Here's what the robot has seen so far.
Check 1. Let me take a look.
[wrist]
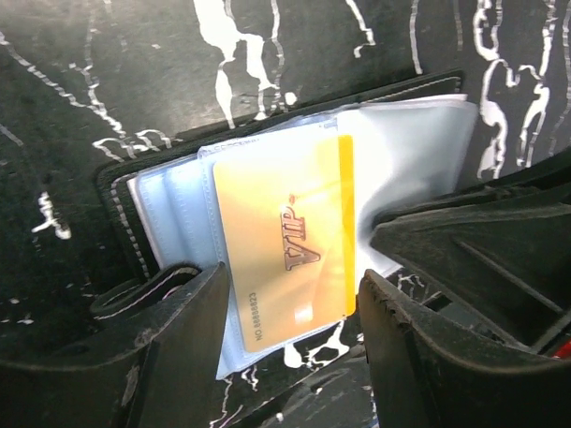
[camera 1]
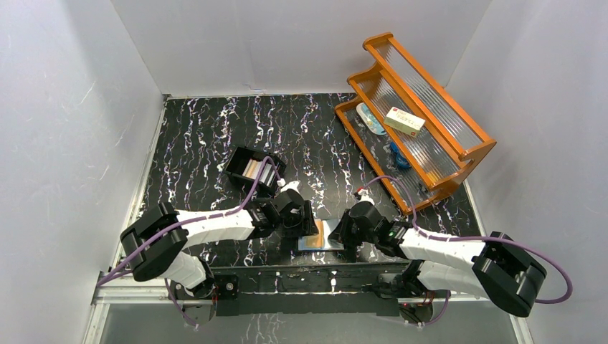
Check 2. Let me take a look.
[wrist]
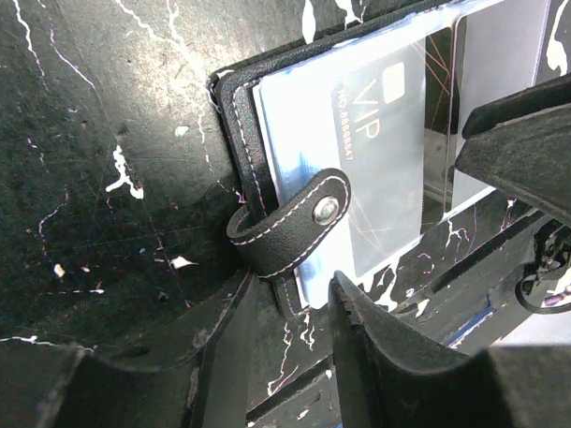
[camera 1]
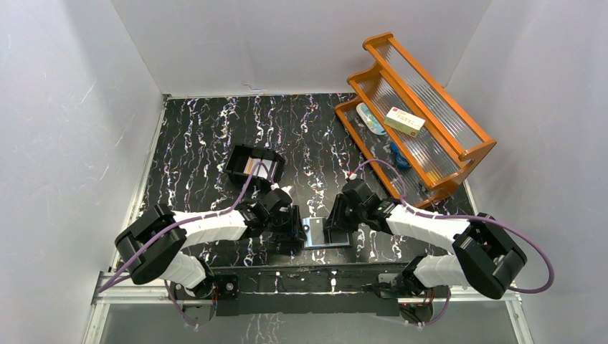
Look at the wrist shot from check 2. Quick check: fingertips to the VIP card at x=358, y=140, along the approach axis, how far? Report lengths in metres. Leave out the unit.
0.028

